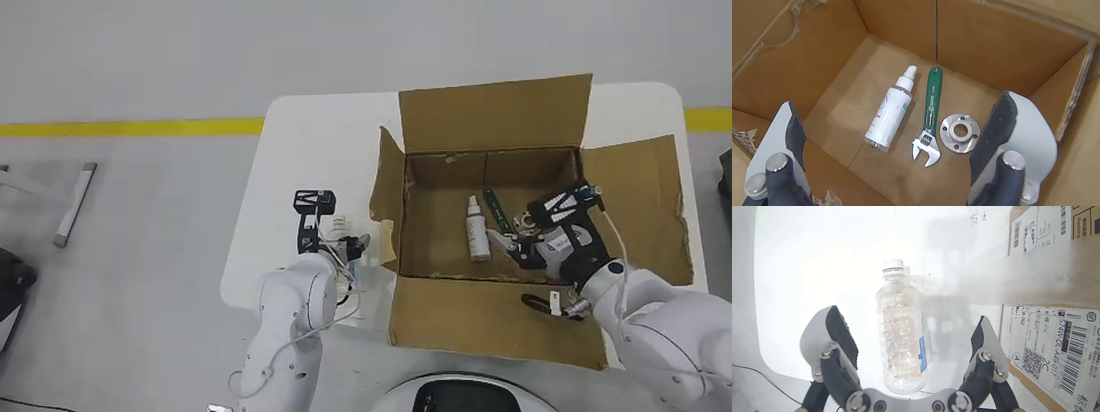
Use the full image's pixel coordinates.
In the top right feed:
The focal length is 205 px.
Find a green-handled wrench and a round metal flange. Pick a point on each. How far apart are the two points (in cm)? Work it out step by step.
Green-handled wrench: at (929, 120), depth ≈ 30.2 cm
Round metal flange: at (959, 132), depth ≈ 29.0 cm
Offset across the image ≈ 4.5 cm
Depth offset = 30.2 - 29.0 = 1.2 cm
Straight-line distance = sqrt(offset across the image^2 + depth offset^2) = sqrt(4.5^2 + 1.2^2) = 4.7 cm
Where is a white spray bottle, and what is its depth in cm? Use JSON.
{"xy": [890, 117], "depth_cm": 28.7}
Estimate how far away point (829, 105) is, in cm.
35.2
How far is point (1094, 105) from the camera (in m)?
0.131
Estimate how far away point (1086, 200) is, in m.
0.112
